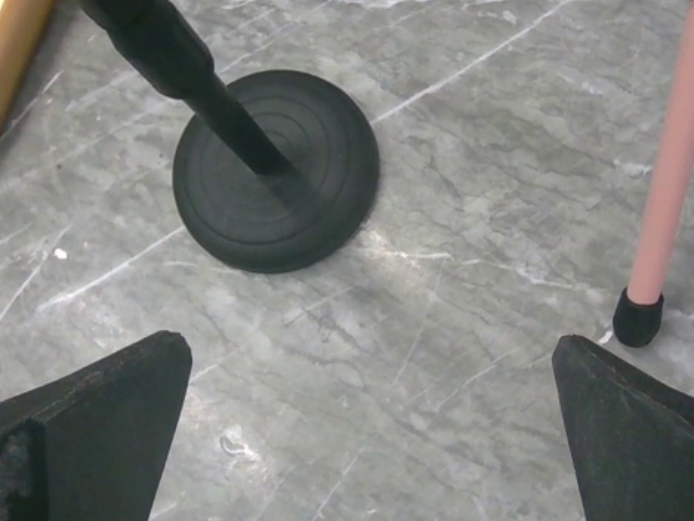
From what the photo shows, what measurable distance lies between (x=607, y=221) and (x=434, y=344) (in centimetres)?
10.2

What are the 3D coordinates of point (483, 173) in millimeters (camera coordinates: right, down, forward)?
(69, -43, 321)

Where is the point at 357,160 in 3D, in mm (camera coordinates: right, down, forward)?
(6, -50, 325)

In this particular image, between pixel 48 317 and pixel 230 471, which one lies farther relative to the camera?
pixel 48 317

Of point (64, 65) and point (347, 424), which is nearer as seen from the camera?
point (347, 424)

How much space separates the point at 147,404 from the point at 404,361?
0.624 feet

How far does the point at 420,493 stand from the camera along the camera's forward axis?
11.46 inches

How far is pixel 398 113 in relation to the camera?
0.339m

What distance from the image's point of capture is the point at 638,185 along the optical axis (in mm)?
301

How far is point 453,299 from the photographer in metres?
0.309

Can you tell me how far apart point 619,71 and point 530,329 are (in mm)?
139

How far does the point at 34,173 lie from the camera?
383 millimetres

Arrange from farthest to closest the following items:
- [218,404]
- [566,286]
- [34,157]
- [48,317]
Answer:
[34,157]
[48,317]
[218,404]
[566,286]

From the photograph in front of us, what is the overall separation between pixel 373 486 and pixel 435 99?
0.196 meters

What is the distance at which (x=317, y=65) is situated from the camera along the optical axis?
357 mm

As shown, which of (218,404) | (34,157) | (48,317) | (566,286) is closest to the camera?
(566,286)

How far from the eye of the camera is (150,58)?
0.720 ft

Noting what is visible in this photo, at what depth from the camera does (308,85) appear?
1.119 feet

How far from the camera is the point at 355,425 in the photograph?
30.6 cm

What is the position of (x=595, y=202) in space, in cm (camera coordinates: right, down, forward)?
(12.1, -2.8, 30.4)

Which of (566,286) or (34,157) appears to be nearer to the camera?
(566,286)

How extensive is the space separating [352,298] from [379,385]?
0.148ft

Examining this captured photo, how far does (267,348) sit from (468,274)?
0.107 meters
